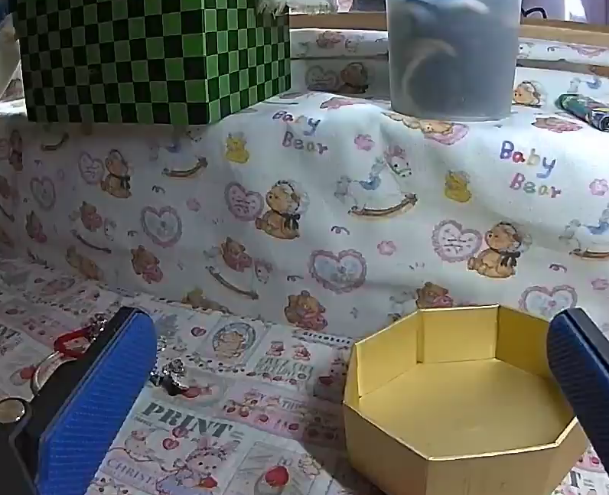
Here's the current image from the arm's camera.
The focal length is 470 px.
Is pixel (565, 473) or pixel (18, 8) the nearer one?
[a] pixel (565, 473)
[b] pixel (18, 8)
a
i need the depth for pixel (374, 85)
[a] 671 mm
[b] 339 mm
b
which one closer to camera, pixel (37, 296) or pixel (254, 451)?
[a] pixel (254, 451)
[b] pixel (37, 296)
a
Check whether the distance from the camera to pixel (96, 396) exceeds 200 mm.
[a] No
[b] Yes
a
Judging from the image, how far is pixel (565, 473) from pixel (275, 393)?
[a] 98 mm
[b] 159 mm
b
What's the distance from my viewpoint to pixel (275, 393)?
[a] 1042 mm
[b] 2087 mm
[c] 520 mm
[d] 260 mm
d
